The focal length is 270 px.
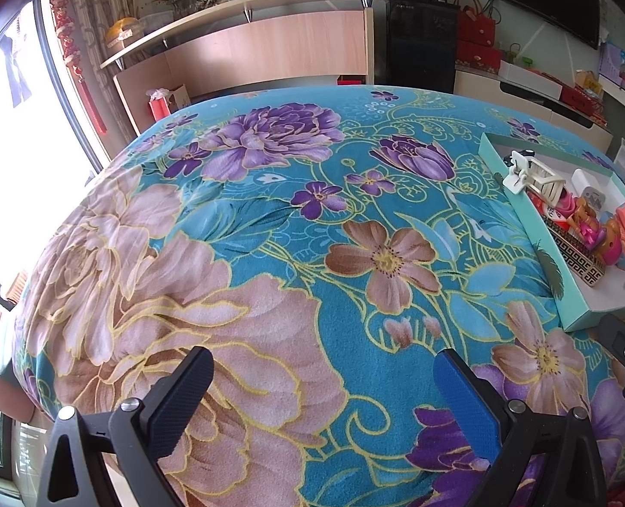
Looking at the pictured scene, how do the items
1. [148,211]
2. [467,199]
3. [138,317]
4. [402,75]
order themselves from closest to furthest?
[138,317] → [467,199] → [148,211] → [402,75]

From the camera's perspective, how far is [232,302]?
0.16 m

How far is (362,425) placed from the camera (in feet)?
0.36

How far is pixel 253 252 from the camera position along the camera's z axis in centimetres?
18.6

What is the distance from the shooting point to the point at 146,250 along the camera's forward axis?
204 mm

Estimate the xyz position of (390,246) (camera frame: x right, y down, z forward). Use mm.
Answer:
(54, -5, 180)

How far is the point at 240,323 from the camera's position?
0.500ft

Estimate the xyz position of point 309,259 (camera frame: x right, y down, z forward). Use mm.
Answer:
(-2, 4, 176)

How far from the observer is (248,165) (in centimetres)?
27.0

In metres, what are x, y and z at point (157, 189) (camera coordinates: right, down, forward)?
(-0.184, -0.078, 0.268)

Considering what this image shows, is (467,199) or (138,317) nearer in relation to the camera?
(138,317)

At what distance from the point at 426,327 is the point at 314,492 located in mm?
109

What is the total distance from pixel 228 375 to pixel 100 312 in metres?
0.14

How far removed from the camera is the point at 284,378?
12.9 cm

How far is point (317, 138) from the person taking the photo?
0.961ft

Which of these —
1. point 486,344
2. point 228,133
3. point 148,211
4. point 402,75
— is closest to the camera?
point 486,344

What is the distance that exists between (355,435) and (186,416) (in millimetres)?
80

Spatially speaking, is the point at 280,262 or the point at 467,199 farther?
the point at 467,199

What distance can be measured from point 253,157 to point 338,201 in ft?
0.42

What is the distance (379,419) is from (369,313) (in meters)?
0.06

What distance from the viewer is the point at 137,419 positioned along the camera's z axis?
0.185 ft

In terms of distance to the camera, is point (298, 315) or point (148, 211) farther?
point (148, 211)

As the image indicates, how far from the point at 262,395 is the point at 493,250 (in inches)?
7.29
